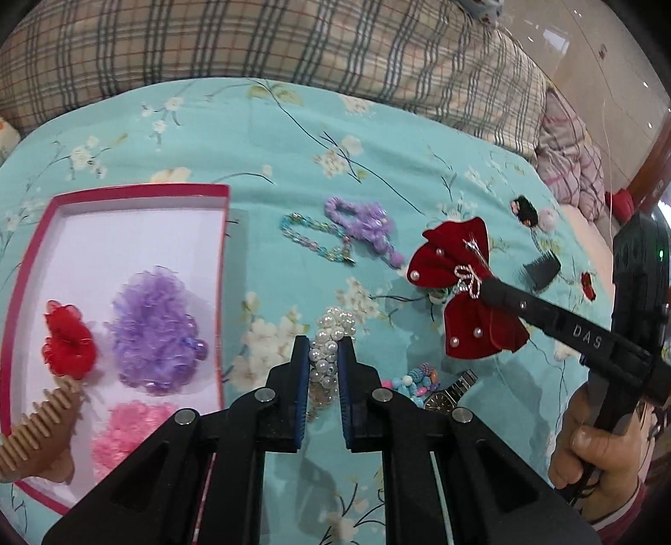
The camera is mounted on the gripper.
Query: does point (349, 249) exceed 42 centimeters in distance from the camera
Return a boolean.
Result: False
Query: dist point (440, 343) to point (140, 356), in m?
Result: ~0.249 meters
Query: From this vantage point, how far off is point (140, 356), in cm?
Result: ~12.3 centimeters
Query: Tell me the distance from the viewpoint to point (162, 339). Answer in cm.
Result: ~13.1 centimeters
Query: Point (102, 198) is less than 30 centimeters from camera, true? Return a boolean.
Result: True
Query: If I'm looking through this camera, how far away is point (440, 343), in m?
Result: ~0.236 meters
